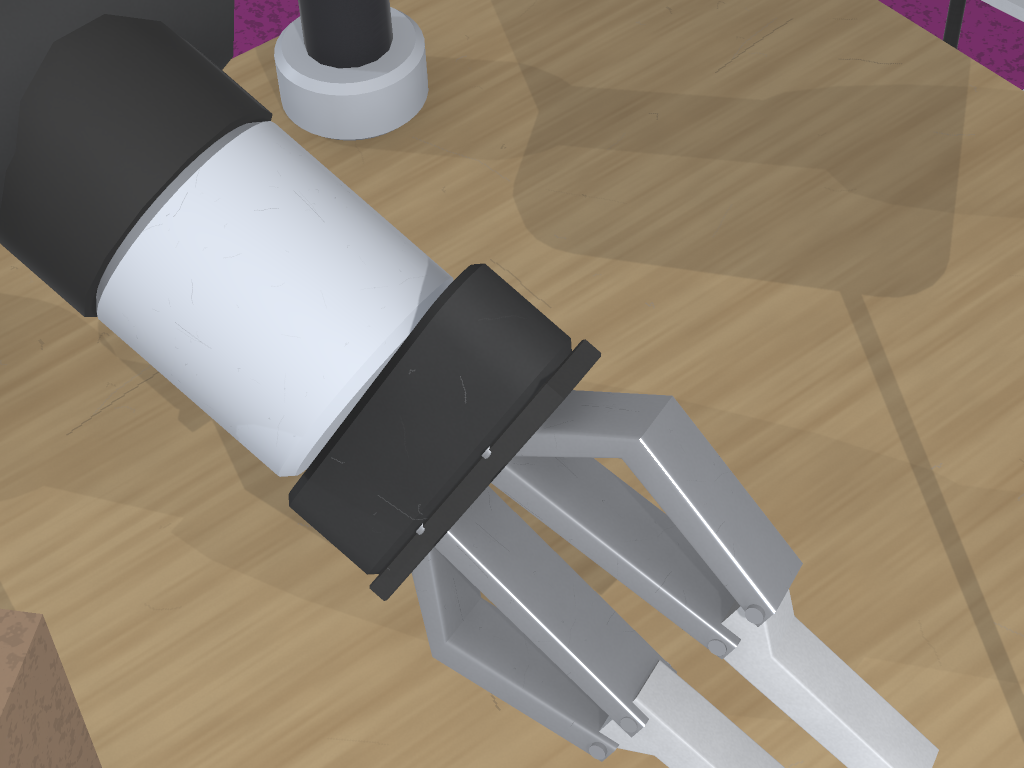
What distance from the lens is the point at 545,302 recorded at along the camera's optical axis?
0.802m

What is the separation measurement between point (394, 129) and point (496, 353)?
0.477 metres

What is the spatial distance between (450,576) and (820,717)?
0.332 feet

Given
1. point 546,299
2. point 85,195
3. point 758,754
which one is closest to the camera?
point 85,195

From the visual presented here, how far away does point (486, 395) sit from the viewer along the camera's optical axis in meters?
0.423

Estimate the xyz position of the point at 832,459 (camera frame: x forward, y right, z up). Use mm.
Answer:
(738, 130, -31)

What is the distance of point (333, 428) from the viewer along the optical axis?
44.2 centimetres

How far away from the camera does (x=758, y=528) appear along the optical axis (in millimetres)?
428

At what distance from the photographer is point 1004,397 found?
0.757m

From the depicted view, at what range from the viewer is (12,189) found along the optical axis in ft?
1.402

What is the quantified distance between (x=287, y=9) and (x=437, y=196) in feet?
5.659

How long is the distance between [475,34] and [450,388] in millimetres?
537

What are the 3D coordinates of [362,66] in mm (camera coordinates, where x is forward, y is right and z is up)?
(862, -71, 151)

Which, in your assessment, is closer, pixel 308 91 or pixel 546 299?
pixel 546 299

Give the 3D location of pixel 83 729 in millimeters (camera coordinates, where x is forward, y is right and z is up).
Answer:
(598, -141, -114)

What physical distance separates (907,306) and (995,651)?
0.179 m

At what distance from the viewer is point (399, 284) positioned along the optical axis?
0.430 m

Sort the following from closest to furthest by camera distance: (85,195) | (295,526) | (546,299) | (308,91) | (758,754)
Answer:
(85,195) → (758,754) → (295,526) → (546,299) → (308,91)

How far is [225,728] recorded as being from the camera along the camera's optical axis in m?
0.662

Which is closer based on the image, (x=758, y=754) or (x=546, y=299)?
(x=758, y=754)

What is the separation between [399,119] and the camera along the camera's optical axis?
2.874 ft

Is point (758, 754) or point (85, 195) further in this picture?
point (758, 754)

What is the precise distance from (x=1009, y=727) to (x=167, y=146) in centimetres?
39.0
